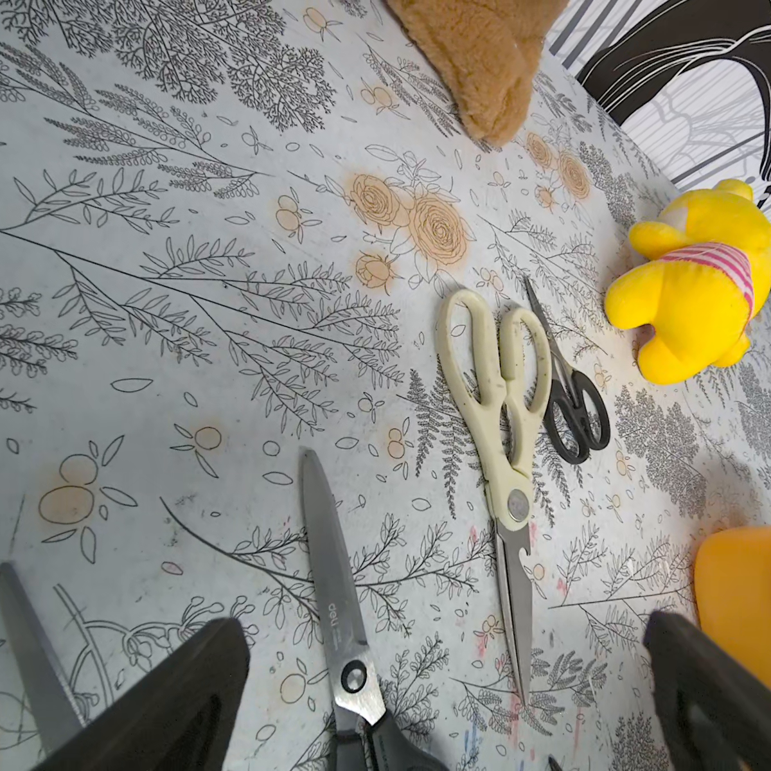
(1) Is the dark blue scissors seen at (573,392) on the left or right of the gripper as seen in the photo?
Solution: The dark blue scissors seen at (573,392)? right.
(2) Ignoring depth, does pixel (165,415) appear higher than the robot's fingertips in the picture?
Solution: Yes.
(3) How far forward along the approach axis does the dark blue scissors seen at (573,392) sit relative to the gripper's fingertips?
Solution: 7.5 inches in the pointing direction.
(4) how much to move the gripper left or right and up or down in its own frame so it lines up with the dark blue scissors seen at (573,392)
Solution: Move 3.5 inches right and 1.7 inches down.
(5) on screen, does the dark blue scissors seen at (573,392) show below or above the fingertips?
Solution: In the picture, the dark blue scissors seen at (573,392) is above the fingertips.
